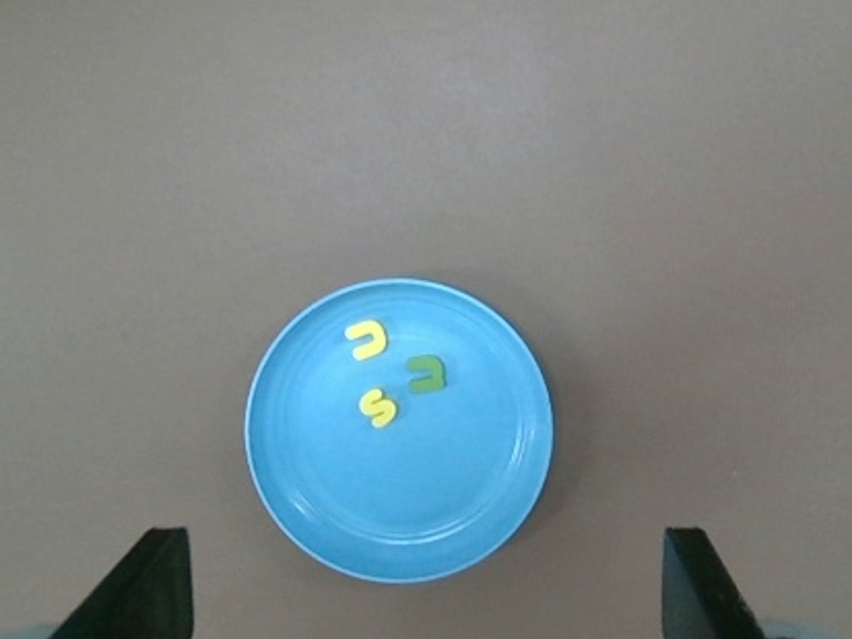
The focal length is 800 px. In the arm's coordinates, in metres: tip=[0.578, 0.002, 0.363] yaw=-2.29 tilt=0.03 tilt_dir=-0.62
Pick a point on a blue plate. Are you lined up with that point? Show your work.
Blue plate: at (413, 506)
Spot straight below the gripper: (468, 308)
Gap right in the picture ~ -0.039 m
Gap up in the picture ~ -0.132 m
Picture right, in the arm's axes = (cos(yaw), sin(yaw)) = (cos(-2.29), sin(-2.29)) = (-0.659, -0.752)
Picture up, in the arm's axes = (-sin(yaw), cos(yaw)) = (0.752, -0.659)
Move = gap right * picture right + gap up * picture up = -0.039 * (-0.659, -0.752) + (-0.132) * (0.752, -0.659) = (-0.074, 0.116) m
New position = tip + move = (0.578, 0.002) + (-0.074, 0.116) = (0.504, 0.118) m
Length of the move = sqrt((-0.074)**2 + 0.116**2) = 0.138 m
Lined up (within 0.02 m)? 0.138 >= 0.02, so no
